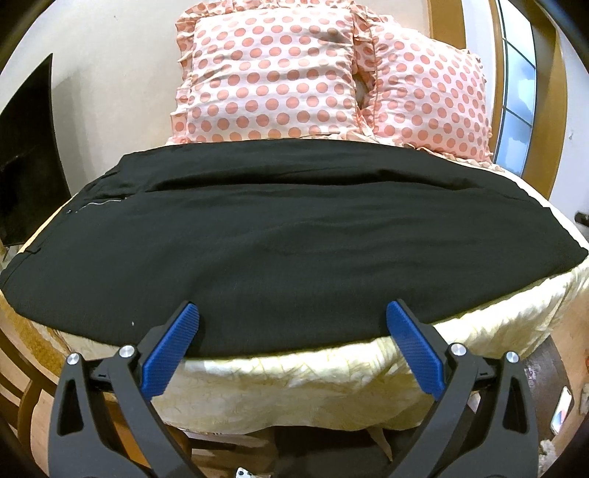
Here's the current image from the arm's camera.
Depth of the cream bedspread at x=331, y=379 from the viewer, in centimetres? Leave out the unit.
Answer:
9.5
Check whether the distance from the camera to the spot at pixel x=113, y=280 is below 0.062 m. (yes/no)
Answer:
no
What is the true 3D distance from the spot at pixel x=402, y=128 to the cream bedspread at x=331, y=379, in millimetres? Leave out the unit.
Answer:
547
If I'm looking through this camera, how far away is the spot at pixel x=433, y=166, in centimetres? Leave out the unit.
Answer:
27.8
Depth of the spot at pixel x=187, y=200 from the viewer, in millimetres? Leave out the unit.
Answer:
210
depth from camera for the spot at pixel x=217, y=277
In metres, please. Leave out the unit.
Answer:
0.129
